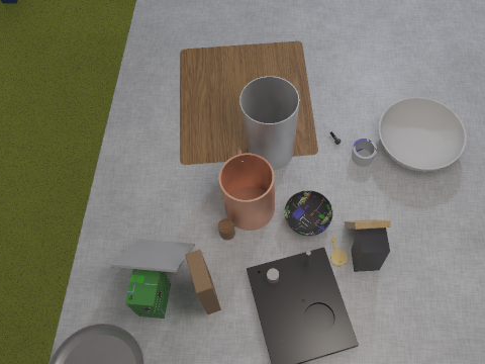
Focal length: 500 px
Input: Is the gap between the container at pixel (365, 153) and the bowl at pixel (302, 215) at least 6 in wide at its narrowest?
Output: no
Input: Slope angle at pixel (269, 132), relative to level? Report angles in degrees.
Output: 88°
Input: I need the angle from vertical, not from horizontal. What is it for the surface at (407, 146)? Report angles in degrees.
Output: 90°
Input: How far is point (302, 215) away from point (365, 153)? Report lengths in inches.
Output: 7 in
